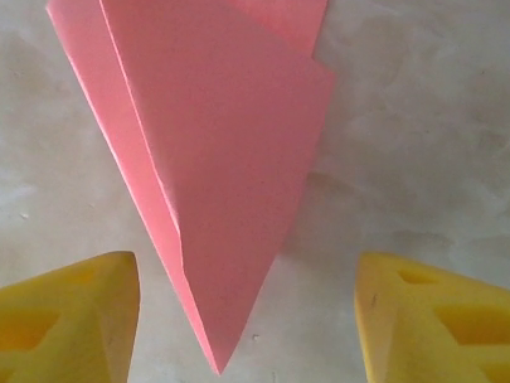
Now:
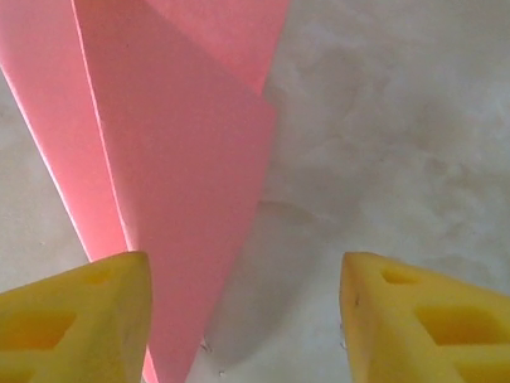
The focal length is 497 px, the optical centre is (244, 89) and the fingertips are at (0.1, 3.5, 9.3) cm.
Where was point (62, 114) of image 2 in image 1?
[115, 85]
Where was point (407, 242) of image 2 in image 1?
[457, 220]
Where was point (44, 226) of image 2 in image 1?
[94, 190]
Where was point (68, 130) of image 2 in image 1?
[121, 101]
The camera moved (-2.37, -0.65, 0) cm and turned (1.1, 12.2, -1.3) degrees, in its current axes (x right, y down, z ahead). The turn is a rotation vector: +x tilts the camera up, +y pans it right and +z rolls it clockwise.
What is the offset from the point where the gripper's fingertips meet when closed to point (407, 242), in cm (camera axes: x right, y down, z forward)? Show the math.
In image 1: (457, 220)
Lens distortion: small
Without the rotation = (457, 220) rotated by (-1.1, -12.2, 1.3) degrees = (338, 225)
Parallax in x = 338 - 407 = -69 px
Pixels from centre = 338 - 244 = 94 px
Depth = (focal length * move right - pixels from centre * move ahead) / parallax = (497 * (-2.37) - 94 * 0) / (-69) = (-1177.89 - 0) / (-69) = -1177.89 / (-69) = 17.1 cm
Right of the camera = (x - centre x) * depth / focal length = (407 - 244) * 17.1 / 497 = 5.6 cm
Down from the camera = (y - centre y) * depth / focal length = (242 - 89) * 17.1 / 497 = 5.3 cm
From the fingertips = (right, down, depth) - fingertips = (5.6, 5.3, 17.1) - (0.1, 3.5, 9.3) = (5.5, 1.8, 7.8) cm
Is that point where the fingertips would close? no
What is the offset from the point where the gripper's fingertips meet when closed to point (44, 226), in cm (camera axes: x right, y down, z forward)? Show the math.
In image 1: (94, 190)
Lens distortion: small
Without the rotation = (94, 190) rotated by (-1.1, -12.2, 1.3) degrees = (-35, 205)
Parallax in x = -35 - 44 = -79 px
Pixels from centre = -35 - 244 = -279 px
Depth = (focal length * move right - pixels from centre * move ahead) / parallax = (497 * (-2.37) - (-279) * 0) / (-79) = (-1177.89 - 0) / (-79) = -1177.89 / (-79) = 14.9 cm
Right of the camera = (x - centre x) * depth / focal length = (44 - 244) * 14.9 / 497 = -6.0 cm
Down from the camera = (y - centre y) * depth / focal length = (226 - 89) * 14.9 / 497 = 4.1 cm
From the fingertips = (right, down, depth) - fingertips = (-6.0, 4.1, 14.9) - (0.1, 3.5, 9.3) = (-6.1, 0.6, 5.6) cm
Is that point where the fingertips would close? no
